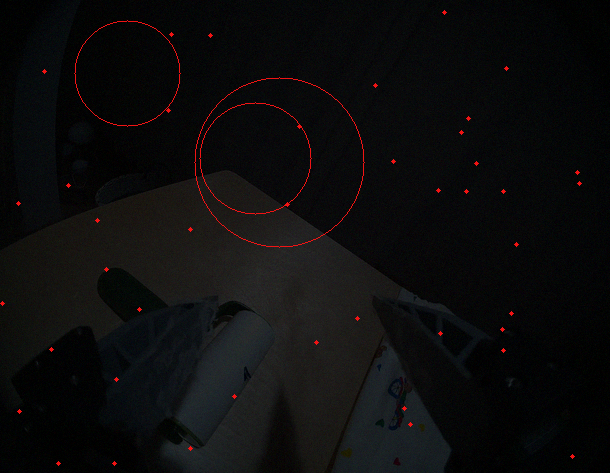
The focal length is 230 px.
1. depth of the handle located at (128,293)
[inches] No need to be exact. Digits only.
7
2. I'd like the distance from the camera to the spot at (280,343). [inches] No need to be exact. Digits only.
9
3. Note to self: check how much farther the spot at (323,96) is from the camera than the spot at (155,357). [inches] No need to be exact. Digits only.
33
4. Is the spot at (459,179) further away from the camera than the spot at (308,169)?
no
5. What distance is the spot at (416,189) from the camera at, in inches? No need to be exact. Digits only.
36
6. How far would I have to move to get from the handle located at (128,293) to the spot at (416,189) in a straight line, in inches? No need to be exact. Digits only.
39
